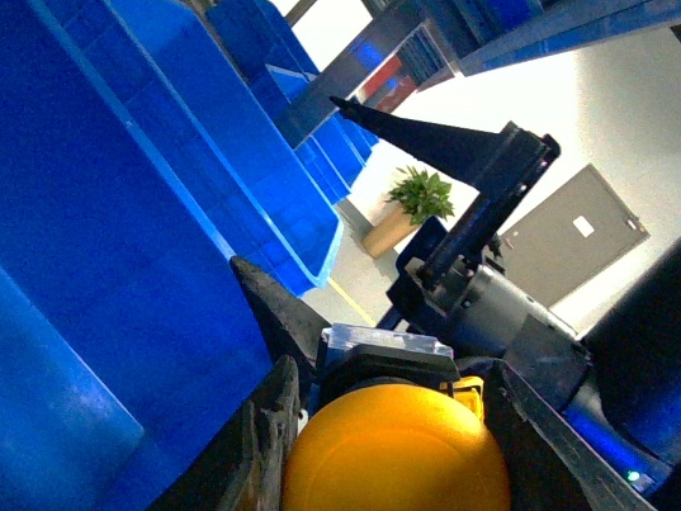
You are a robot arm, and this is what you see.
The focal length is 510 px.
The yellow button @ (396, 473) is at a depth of 0.08 metres.
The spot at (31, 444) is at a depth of 0.35 metres.
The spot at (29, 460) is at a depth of 0.35 metres.
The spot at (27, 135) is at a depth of 0.34 metres.
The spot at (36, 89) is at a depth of 0.33 metres.
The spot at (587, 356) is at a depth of 0.18 metres.
